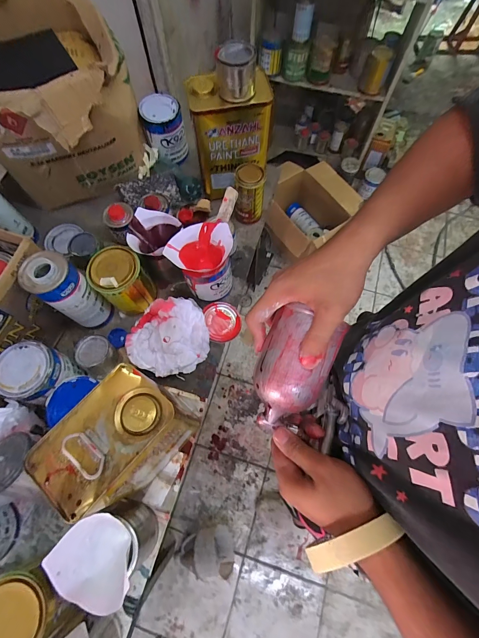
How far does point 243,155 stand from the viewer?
68.7cm

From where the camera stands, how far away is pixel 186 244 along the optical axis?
0.619 meters

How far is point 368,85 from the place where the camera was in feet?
4.513

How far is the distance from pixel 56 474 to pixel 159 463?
0.237 metres

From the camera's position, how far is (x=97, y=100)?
0.598m

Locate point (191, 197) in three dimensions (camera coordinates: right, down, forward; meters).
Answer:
(-0.130, -0.330, 0.813)

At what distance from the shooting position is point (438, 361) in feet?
0.759

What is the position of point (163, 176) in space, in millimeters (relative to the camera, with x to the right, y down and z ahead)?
(-193, -363, 768)

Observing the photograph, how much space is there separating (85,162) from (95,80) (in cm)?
19.5

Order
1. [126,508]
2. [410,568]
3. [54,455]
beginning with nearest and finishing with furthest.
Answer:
1. [410,568]
2. [54,455]
3. [126,508]

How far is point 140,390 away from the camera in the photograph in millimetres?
390

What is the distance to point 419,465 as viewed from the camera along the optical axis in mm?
226

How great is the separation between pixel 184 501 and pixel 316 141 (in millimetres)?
1896

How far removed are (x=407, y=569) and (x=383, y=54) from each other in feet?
5.660

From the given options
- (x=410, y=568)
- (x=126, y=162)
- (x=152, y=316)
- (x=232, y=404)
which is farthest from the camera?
(x=232, y=404)

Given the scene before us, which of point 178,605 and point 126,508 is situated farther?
point 178,605

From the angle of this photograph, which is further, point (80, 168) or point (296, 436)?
point (80, 168)

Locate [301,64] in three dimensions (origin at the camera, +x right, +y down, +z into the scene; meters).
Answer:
(0.272, -1.111, 1.313)

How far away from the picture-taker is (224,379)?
1.345m

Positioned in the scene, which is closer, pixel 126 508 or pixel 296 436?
pixel 296 436

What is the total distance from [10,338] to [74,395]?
16.7 cm

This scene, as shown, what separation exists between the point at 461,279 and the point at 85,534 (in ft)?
1.967

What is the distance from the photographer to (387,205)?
28.9 centimetres
